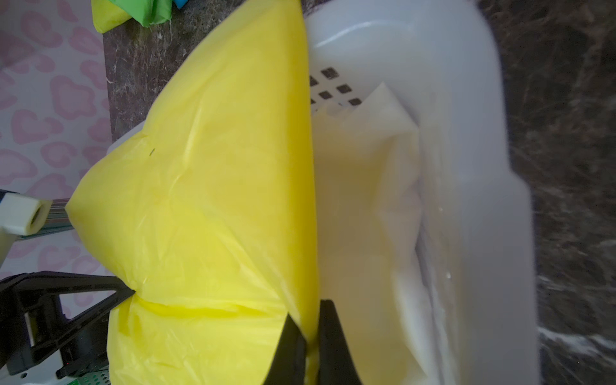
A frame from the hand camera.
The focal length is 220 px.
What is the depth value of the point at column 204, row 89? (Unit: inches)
3.6 inches.
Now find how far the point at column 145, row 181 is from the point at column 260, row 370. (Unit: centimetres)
12.9 centimetres.
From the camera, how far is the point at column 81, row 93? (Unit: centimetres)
52.7 centimetres.
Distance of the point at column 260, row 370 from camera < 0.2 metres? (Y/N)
Y.
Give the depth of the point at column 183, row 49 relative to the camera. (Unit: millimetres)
320 millimetres.
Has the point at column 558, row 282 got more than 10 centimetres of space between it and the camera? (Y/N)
Y.
